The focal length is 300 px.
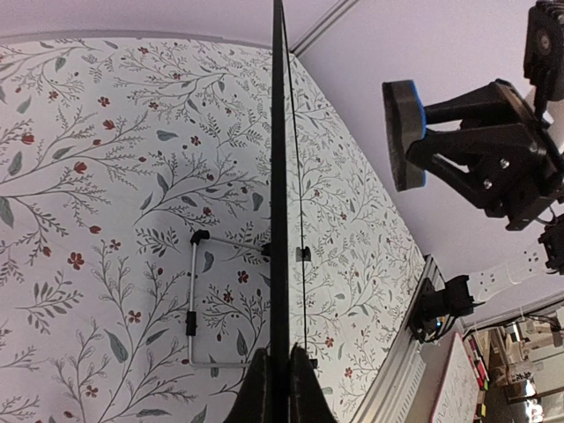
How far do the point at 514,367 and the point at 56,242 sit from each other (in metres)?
1.228

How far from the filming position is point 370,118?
0.781 meters

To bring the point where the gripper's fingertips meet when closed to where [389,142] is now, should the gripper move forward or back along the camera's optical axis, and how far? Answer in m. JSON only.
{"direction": "forward", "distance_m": 0.076}

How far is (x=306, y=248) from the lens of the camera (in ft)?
1.515

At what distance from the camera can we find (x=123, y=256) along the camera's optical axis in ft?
0.909

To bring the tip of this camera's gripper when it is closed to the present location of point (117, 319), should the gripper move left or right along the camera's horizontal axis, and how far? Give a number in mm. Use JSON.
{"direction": "left", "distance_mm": 155}

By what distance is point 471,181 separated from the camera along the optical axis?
0.173 metres

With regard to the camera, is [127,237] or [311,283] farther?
[311,283]

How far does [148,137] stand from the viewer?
0.357 meters

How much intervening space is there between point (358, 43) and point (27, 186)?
0.814 m

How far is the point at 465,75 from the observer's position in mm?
591

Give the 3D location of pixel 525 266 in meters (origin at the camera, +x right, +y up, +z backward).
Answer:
(0.438, -0.105, -0.404)

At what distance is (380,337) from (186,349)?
359 millimetres

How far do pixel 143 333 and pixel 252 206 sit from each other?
0.231m

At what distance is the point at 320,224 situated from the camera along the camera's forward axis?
51.2 centimetres

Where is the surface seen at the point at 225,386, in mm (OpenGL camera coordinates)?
(-59, -193, -282)

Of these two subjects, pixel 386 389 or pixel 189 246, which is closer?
pixel 189 246

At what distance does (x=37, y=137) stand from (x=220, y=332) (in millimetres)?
303

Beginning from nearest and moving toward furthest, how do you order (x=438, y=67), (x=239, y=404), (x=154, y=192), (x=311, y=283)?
1. (x=239, y=404)
2. (x=154, y=192)
3. (x=311, y=283)
4. (x=438, y=67)

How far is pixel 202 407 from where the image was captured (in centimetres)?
25.4

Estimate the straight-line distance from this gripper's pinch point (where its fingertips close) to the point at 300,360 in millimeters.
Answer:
15

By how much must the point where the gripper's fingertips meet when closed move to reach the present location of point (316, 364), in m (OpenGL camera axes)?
(0.050, -0.161, -0.275)

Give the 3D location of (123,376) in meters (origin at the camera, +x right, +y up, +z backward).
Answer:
(-0.144, -0.156, -0.222)

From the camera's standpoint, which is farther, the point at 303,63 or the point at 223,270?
the point at 303,63

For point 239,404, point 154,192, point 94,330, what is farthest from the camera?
point 154,192

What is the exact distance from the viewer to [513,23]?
468mm

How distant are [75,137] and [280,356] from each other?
337 millimetres
